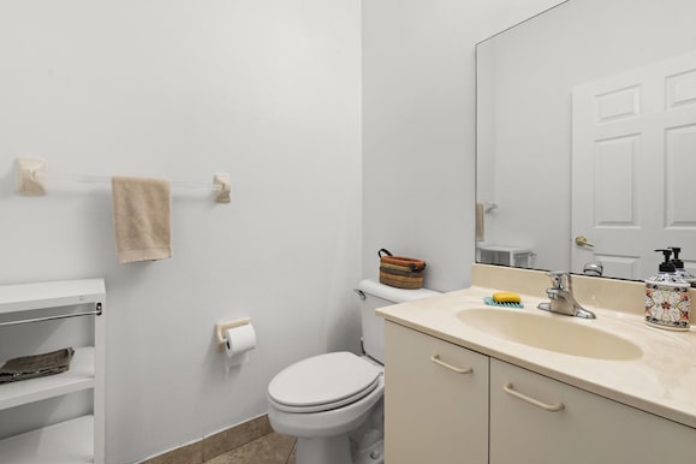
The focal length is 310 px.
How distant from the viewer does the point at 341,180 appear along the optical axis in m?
1.79

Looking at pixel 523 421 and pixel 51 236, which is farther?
pixel 51 236

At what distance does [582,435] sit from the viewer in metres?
0.57

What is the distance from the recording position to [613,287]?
96 centimetres

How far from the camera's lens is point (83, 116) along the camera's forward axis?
107 centimetres

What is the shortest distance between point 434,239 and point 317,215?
622mm

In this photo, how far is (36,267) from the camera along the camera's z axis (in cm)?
101

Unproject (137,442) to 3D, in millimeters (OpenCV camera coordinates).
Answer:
(-833, 831, 1221)

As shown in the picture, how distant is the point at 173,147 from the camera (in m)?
1.25

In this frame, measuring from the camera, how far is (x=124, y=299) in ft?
3.84

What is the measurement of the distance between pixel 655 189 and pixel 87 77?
1848mm

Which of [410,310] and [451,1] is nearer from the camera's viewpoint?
[410,310]

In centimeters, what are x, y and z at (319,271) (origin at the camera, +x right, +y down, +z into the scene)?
(-16, 21, 172)

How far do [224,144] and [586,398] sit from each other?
1.44m

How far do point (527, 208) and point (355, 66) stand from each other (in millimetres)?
1255

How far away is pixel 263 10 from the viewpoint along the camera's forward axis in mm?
1478

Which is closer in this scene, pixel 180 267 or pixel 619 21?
pixel 619 21

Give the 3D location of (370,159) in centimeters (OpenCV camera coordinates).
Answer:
(13, -42, 182)

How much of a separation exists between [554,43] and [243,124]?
1.25m

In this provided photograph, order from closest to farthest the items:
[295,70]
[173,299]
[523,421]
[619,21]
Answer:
[523,421] < [619,21] < [173,299] < [295,70]

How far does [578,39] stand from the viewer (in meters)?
1.02

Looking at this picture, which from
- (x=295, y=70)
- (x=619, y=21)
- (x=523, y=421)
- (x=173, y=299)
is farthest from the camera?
(x=295, y=70)

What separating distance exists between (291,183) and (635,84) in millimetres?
1314
